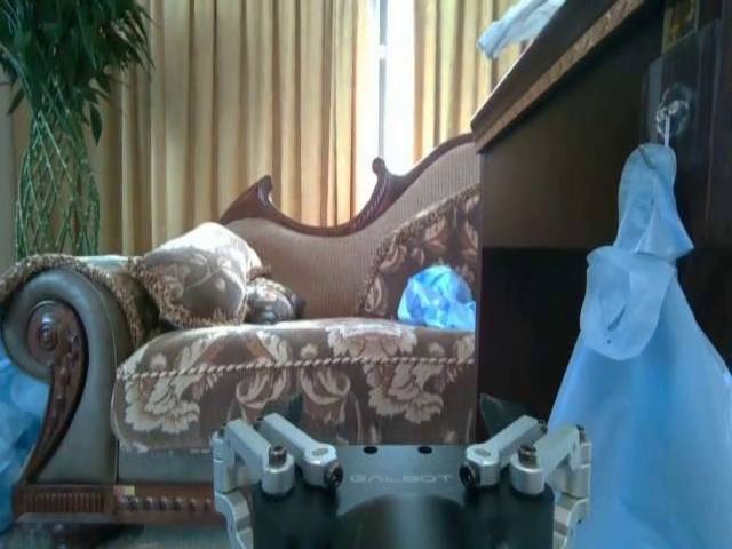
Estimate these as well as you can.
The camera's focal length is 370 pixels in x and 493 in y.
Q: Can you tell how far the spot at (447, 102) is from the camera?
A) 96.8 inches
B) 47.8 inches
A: A
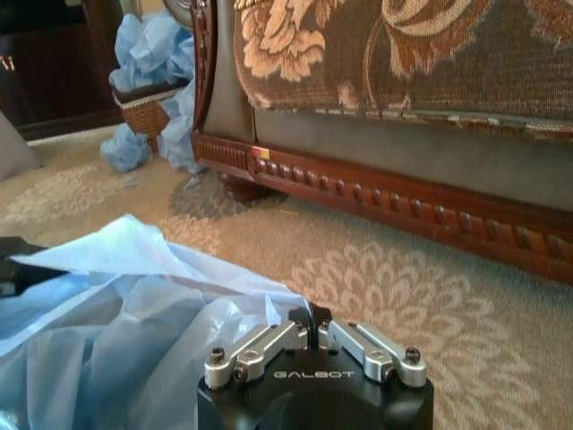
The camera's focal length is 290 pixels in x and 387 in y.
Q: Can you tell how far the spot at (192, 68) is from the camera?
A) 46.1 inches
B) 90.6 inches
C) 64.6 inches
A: A
